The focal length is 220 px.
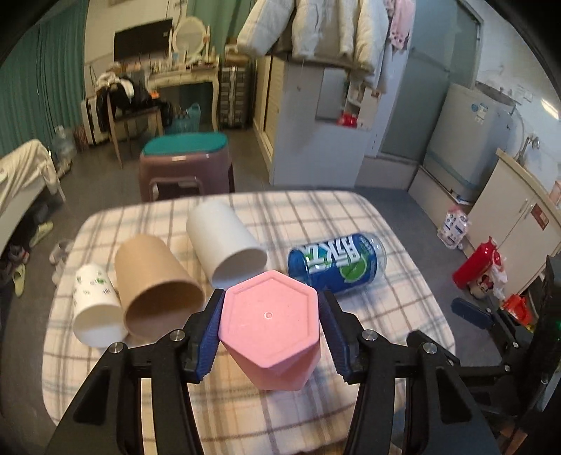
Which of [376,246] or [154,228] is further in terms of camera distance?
[154,228]

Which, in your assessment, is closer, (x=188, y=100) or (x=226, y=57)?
(x=226, y=57)

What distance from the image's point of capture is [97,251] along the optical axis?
0.261 m

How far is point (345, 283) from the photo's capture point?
22.4 cm

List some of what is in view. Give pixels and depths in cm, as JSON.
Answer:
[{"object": "pink cup", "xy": [270, 329], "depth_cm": 8.9}]

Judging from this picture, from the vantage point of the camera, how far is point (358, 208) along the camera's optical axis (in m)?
0.397

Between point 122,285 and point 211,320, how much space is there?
136 millimetres

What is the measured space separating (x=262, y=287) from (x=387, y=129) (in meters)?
1.537

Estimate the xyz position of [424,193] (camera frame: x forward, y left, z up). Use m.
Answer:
(1.381, -1.211, 0.369)

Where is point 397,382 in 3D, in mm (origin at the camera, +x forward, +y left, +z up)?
(179, -146, -167)

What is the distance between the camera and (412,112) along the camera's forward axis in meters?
1.073

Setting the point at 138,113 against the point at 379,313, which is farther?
the point at 138,113

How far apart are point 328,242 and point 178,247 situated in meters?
0.205

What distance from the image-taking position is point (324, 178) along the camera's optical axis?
1364mm

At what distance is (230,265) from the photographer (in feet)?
0.732

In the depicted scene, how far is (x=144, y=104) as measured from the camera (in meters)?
1.178

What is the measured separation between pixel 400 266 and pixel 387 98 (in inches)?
49.47

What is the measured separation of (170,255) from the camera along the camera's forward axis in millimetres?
209
